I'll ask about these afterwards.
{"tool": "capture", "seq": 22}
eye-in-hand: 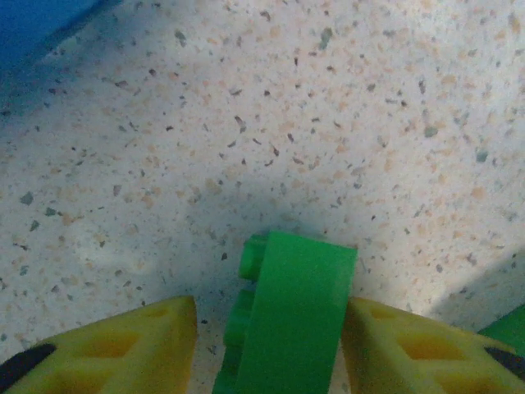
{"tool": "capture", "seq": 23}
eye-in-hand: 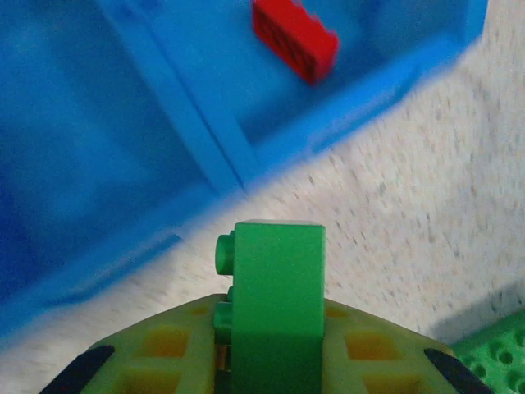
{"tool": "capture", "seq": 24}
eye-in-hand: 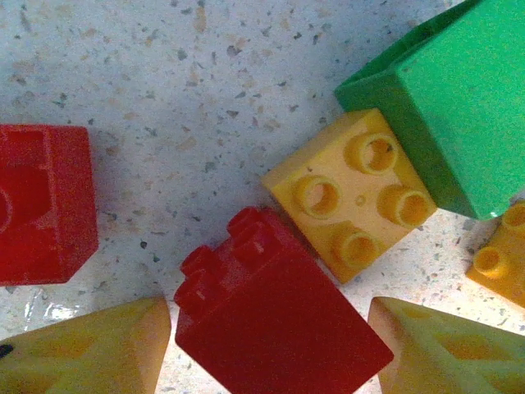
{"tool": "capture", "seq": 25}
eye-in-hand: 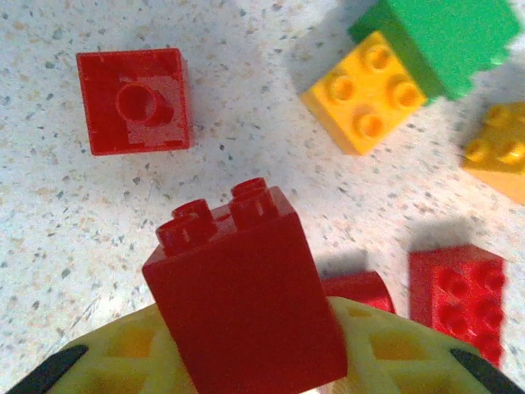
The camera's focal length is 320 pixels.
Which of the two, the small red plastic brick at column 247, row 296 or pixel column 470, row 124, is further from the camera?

Pixel column 470, row 124

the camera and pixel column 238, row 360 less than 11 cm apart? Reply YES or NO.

YES

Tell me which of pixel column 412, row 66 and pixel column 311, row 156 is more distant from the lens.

Pixel column 311, row 156

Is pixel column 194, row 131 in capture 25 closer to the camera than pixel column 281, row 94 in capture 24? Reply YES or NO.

NO

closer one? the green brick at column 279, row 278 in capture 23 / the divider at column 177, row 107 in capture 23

The green brick

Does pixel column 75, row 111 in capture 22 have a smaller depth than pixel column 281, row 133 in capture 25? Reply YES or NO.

YES

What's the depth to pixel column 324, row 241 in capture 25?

14.0 cm

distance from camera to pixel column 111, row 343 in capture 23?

6.4 cm

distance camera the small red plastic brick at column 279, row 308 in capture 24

6.7 cm

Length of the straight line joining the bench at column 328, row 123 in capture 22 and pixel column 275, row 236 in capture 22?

4.9 cm

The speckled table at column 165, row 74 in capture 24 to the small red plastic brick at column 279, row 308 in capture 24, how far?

6.4 cm

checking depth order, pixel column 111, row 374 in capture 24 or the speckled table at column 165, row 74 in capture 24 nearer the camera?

Pixel column 111, row 374 in capture 24

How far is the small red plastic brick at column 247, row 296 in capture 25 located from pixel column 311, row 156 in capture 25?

8.4 cm

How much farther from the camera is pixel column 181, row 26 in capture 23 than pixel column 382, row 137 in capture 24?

17.2 cm

